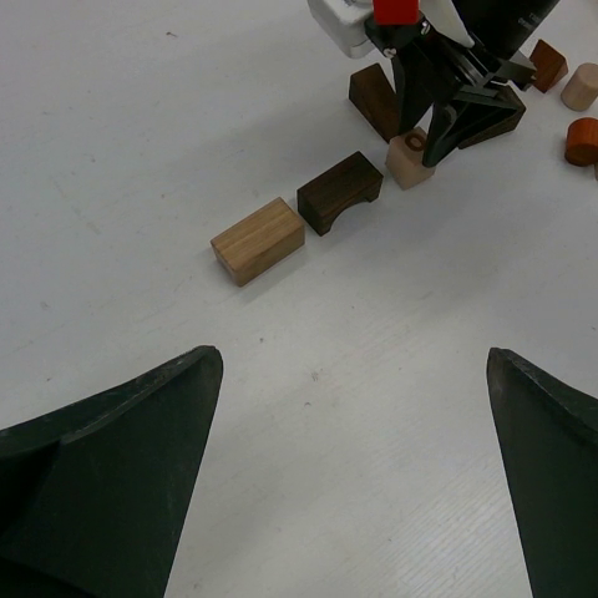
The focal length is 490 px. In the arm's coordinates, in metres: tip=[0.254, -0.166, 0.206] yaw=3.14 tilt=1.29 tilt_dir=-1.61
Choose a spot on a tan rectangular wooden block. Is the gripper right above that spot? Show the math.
Tan rectangular wooden block: at (257, 239)
Spot straight below the gripper: (324, 441)
Gap right in the picture ≈ -0.053 m
Gap up in the picture ≈ 0.128 m
Picture right, in the arm's axes = (cos(yaw), sin(yaw)) = (cos(3.14), sin(3.14)) = (-1.000, 0.002)
Picture up, in the arm's axes = (-sin(yaw), cos(yaw)) = (-0.002, -1.000)
Move = gap right * picture right + gap up * picture up = -0.053 * (-1.000, 0.002) + 0.128 * (-0.002, -1.000) = (0.053, -0.128) m
Goal = tip + move = (0.254, -0.166) + (0.053, -0.128) = (0.307, -0.294) m
Distance to move = sqrt(0.053^2 + (-0.128)^2) = 0.139 m
Lined up (within 0.02 m)? 0.139 >= 0.02, so no
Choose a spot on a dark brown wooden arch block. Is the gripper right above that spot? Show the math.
Dark brown wooden arch block: at (339, 192)
Spot straight below the gripper: (324, 441)
Gap right in the picture ≈ 0.002 m
Gap up in the picture ≈ 0.171 m
Picture right, in the arm's axes = (cos(yaw), sin(yaw)) = (cos(3.14), sin(3.14)) = (-1.000, 0.002)
Picture up, in the arm's axes = (-sin(yaw), cos(yaw)) = (-0.002, -1.000)
Move = gap right * picture right + gap up * picture up = 0.002 * (-1.000, 0.002) + 0.171 * (-0.002, -1.000) = (-0.002, -0.171) m
Goal = tip + move = (0.254, -0.166) + (-0.002, -0.171) = (0.252, -0.337) m
Distance to move = sqrt((-0.002)^2 + (-0.171)^2) = 0.171 m
Lined up (within 0.02 m)? 0.171 >= 0.02, so no
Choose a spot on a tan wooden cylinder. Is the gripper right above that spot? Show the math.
Tan wooden cylinder: at (587, 87)
Spot straight below the gripper: (324, 441)
Gap right in the picture ≈ 0.217 m
Gap up in the picture ≈ 0.301 m
Picture right, in the arm's axes = (cos(yaw), sin(yaw)) = (cos(3.14), sin(3.14)) = (-1.000, 0.002)
Picture up, in the arm's axes = (-sin(yaw), cos(yaw)) = (-0.002, -1.000)
Move = gap right * picture right + gap up * picture up = 0.217 * (-1.000, 0.002) + 0.301 * (-0.002, -1.000) = (-0.218, -0.301) m
Goal = tip + move = (0.254, -0.166) + (-0.218, -0.301) = (0.036, -0.467) m
Distance to move = sqrt((-0.218)^2 + (-0.301)^2) = 0.372 m
Lined up (within 0.02 m)? 0.372 >= 0.02, so no
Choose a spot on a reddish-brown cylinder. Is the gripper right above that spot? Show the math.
Reddish-brown cylinder: at (587, 140)
Spot straight below the gripper: (324, 441)
Gap right in the picture ≈ 0.206 m
Gap up in the picture ≈ 0.241 m
Picture right, in the arm's axes = (cos(yaw), sin(yaw)) = (cos(3.14), sin(3.14)) = (-1.000, 0.002)
Picture up, in the arm's axes = (-sin(yaw), cos(yaw)) = (-0.002, -1.000)
Move = gap right * picture right + gap up * picture up = 0.206 * (-1.000, 0.002) + 0.241 * (-0.002, -1.000) = (-0.206, -0.241) m
Goal = tip + move = (0.254, -0.166) + (-0.206, -0.241) = (0.048, -0.407) m
Distance to move = sqrt((-0.206)^2 + (-0.241)^2) = 0.317 m
Lined up (within 0.02 m)? 0.317 >= 0.02, so no
